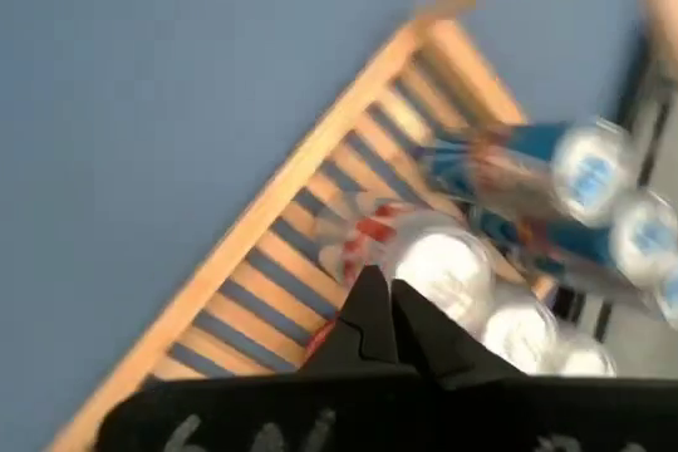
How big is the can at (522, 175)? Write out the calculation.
True size ≈ 12.4 cm
Opposite edges: (429, 180), (632, 170)
Apparent size = sqrt((632 - 429)^2 + (180 - 170)^2) = 203 px
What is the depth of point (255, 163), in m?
0.286
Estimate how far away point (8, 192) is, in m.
0.230
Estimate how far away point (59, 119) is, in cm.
23.6
